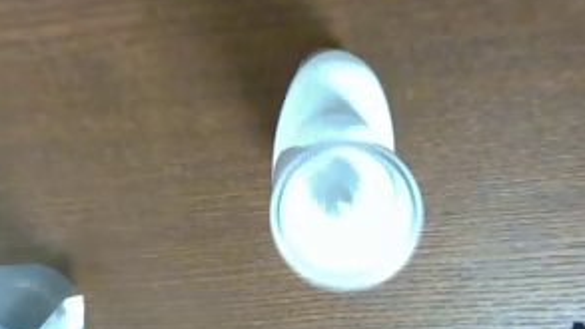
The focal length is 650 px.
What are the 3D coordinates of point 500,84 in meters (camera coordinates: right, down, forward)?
(0.084, -0.032, 0.261)

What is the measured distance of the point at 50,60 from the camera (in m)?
0.26

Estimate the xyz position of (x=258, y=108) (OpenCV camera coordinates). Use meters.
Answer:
(-0.014, -0.023, 0.265)

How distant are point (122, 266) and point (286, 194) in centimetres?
16.8

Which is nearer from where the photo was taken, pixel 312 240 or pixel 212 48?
pixel 312 240

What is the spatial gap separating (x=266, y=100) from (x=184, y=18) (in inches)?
1.84

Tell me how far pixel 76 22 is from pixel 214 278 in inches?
4.78

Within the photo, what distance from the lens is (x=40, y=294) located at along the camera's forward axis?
0.26 m

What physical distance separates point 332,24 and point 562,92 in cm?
9.6

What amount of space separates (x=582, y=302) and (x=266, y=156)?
0.15m

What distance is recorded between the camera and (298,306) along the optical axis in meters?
0.28

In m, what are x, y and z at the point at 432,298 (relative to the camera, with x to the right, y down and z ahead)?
(0.059, 0.057, 0.280)

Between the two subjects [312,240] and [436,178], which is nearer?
[312,240]

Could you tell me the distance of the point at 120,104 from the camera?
267 mm

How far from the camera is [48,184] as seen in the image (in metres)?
0.27

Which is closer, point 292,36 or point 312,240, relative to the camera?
point 312,240

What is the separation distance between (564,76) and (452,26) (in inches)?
1.94

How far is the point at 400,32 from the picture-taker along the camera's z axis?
10.17 inches

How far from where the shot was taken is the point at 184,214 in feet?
0.90

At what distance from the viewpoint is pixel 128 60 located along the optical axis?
0.864ft

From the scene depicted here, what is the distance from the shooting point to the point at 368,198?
13.2 centimetres
